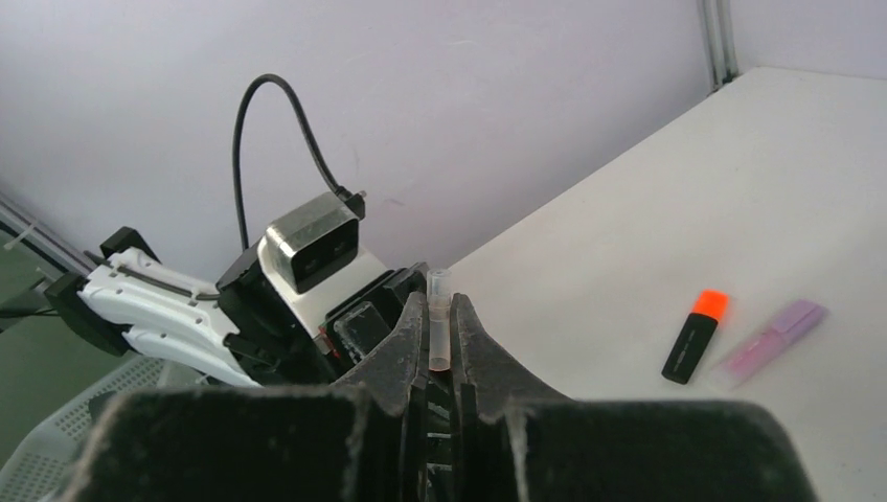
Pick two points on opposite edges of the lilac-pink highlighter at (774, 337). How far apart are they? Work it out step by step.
Physical size ≈ 11.3 cm
Endpoints: (719, 384), (816, 303)
Apparent size = sqrt((816 - 719)^2 + (384 - 303)^2) = 126 px
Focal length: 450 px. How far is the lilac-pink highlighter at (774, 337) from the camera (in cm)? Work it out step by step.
Depth = focal length * physical size / apparent size = 450 * 11.3 / 126 = 40.4 cm
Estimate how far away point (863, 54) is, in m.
0.58
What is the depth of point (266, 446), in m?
0.03
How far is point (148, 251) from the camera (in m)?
0.47
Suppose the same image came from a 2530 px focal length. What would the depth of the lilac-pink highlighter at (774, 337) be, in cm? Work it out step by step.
Depth = focal length * physical size / apparent size = 2530 * 11.3 / 126 = 226.9 cm
